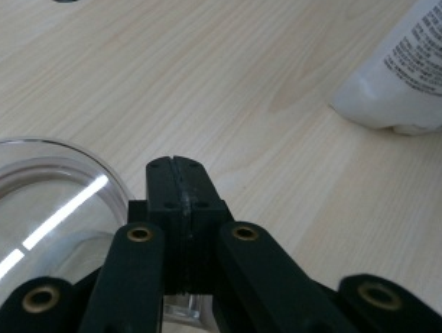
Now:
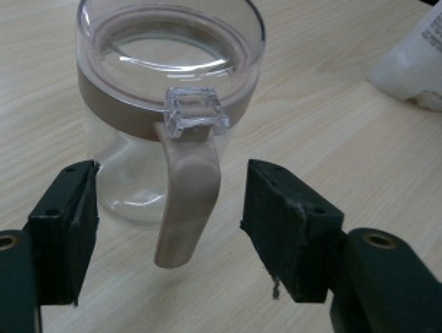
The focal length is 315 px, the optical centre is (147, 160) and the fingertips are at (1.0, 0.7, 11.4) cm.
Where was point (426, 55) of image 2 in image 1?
[394, 88]
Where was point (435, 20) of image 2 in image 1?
[398, 47]
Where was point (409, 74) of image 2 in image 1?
[377, 108]
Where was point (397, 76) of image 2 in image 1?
[364, 108]
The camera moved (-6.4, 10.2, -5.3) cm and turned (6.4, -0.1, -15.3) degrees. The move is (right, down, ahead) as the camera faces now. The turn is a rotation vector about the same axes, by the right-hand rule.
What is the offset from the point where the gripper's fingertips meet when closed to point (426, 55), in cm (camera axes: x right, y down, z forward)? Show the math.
Match in image 1: (394, 88)
Lens distortion: small
Without the rotation = (394, 88) rotated by (-6.4, 0.1, 15.3) degrees = (399, 191)
Disparity in y = 191 - 55 = 136 px
Pixels from centre = 191 - 160 = 31 px
Depth = (focal length * move down - pixels from centre * move ahead) / disparity = (315 * 10.2 - 31 * (-5.3)) / 136 = (3213 - (-164.3)) / 136 = 3377.3 / 136 = 24.8 cm
Right of the camera: about 22.2 cm
Down from the camera: about -8.4 cm
From the fingertips = (right, down, depth) - fingertips = (22.2, -8.4, 24.8) - (1.0, 0.7, 11.4) = (21.2, -9.1, 13.4) cm
Between the fingers? no
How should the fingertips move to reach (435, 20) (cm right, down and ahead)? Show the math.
Match in image 1: (398, 47)
Lens distortion: small
Without the rotation = (398, 47) rotated by (-6.4, 0.1, 15.3) degrees = (409, 153)
Disparity in y = 153 - 20 = 133 px
Pixels from centre = 153 - 160 = -7 px
Depth = (focal length * move down - pixels from centre * move ahead) / disparity = (315 * 10.2 - (-7) * (-5.3)) / 133 = (3213 - 37.1) / 133 = 3175.9 / 133 = 23.9 cm
Right of the camera: about 22.0 cm
Down from the camera: about -10.7 cm
From the fingertips = (right, down, depth) - fingertips = (22.0, -10.7, 23.9) - (1.0, 0.7, 11.4) = (21.0, -11.4, 12.5) cm
Between the fingers? no
